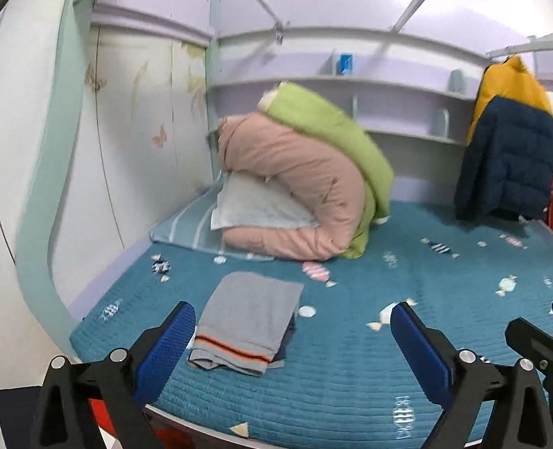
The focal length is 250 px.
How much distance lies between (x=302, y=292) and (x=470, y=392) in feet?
2.107

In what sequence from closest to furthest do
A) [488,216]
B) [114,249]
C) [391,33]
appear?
1. [114,249]
2. [391,33]
3. [488,216]

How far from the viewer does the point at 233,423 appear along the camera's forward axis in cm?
33.8

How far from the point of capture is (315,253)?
0.758 meters

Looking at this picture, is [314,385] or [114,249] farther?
[114,249]

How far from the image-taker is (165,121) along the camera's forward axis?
0.909 metres

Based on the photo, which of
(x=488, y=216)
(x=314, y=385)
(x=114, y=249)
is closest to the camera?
(x=314, y=385)

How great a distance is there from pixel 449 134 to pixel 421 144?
6.69 inches

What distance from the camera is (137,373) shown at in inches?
2.50

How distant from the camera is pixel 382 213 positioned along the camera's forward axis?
896 mm

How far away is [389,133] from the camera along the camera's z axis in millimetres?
1085

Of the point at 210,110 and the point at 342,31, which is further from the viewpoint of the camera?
the point at 210,110

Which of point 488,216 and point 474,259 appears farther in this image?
point 488,216

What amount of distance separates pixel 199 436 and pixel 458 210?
1.236 m

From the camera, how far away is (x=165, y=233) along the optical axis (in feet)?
2.909

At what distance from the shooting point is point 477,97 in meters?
0.691

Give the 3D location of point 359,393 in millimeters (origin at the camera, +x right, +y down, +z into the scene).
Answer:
(155, 326, 375)

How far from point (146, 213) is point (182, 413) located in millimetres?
742

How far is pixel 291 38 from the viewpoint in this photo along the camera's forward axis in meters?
1.025

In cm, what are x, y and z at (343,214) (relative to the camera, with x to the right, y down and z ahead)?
(20.1, -3.0, 72.1)

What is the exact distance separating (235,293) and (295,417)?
32.5cm

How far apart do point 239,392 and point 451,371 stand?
462 mm

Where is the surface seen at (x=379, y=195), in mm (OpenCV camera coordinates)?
(370, -106, 832)
